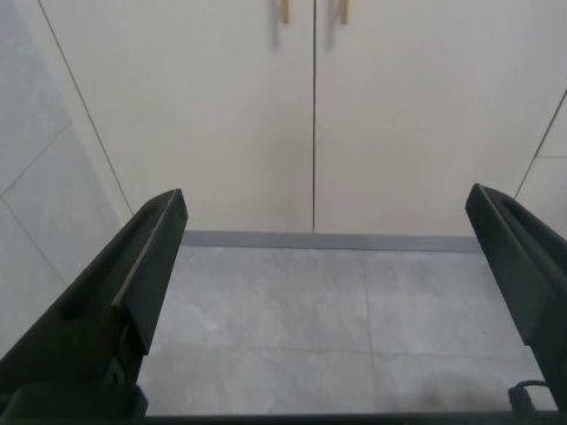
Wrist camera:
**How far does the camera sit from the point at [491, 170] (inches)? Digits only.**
28.8

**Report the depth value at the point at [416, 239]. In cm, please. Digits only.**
95.6

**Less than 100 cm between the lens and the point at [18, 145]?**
yes

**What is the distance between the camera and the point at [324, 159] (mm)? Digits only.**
753

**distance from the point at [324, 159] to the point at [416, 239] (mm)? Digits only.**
370

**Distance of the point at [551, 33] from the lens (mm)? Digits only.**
552

